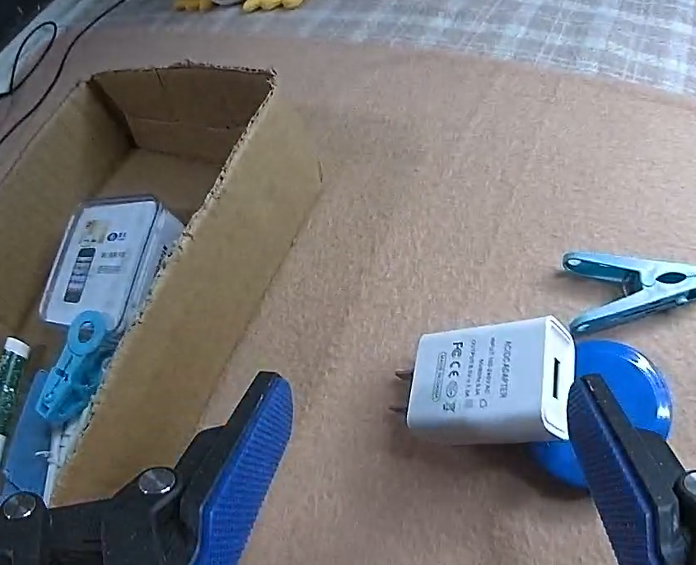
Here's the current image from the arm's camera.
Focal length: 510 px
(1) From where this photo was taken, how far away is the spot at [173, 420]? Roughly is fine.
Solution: 182 millimetres
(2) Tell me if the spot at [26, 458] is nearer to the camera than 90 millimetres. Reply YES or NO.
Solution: NO
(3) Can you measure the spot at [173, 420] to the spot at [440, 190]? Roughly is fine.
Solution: 148 millimetres
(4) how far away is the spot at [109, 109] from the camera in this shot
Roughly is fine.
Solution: 283 millimetres
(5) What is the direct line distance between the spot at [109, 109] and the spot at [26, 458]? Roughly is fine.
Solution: 207 millimetres
